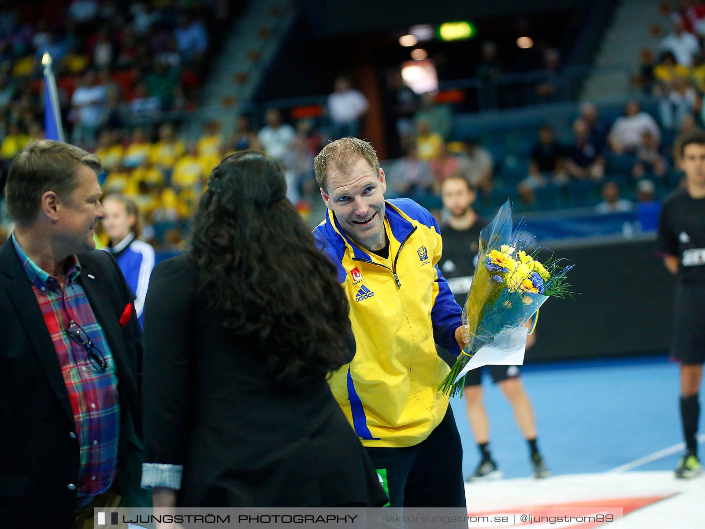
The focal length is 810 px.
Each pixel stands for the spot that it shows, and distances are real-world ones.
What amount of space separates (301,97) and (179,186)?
17.5 ft

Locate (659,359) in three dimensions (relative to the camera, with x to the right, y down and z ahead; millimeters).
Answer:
(3629, 1126, 9560)

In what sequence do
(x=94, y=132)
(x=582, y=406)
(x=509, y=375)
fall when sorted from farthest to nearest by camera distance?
(x=94, y=132) > (x=582, y=406) > (x=509, y=375)

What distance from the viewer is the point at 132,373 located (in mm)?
2665

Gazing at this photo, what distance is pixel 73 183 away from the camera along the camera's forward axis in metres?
2.52

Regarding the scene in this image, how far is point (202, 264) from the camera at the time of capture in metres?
2.09

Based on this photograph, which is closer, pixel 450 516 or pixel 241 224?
pixel 241 224

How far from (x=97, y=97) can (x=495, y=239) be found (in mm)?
15831

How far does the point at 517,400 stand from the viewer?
5.95 m

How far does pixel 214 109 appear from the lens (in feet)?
54.0

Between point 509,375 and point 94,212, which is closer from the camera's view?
point 94,212

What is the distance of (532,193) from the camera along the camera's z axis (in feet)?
40.2

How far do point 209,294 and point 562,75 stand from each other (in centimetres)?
1388

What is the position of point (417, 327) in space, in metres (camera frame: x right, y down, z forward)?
(0.24, 0.23, 2.98)

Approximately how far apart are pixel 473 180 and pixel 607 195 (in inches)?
92.2

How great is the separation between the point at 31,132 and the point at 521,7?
1058cm

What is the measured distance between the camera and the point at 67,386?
2475 mm

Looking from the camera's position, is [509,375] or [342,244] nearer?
[342,244]

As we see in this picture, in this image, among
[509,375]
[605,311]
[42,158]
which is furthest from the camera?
[605,311]

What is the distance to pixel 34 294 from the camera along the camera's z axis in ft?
8.14

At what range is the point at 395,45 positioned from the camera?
20227 mm

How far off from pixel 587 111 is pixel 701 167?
7856 mm

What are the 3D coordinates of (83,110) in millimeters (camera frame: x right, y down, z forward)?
(-5642, -3221, 17072)
